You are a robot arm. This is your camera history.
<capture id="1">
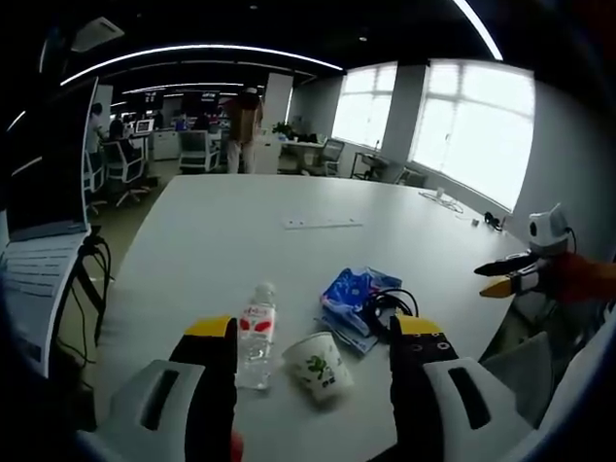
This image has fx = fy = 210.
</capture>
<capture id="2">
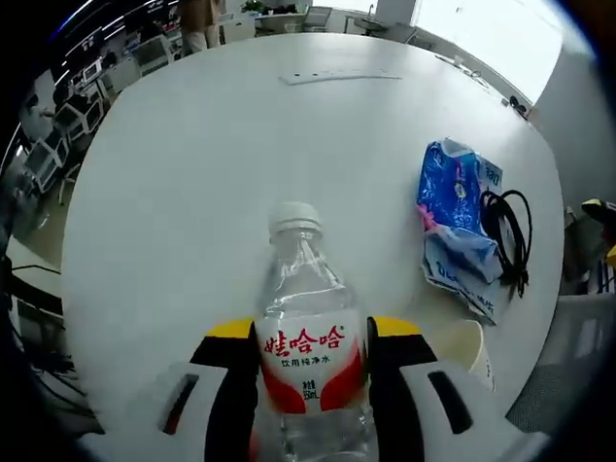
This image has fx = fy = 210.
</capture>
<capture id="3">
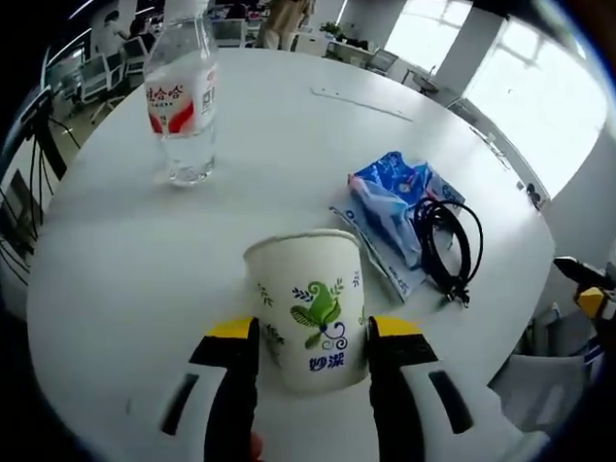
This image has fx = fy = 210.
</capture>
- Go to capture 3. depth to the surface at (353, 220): 0.164 meters
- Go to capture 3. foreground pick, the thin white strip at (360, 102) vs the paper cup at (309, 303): the paper cup
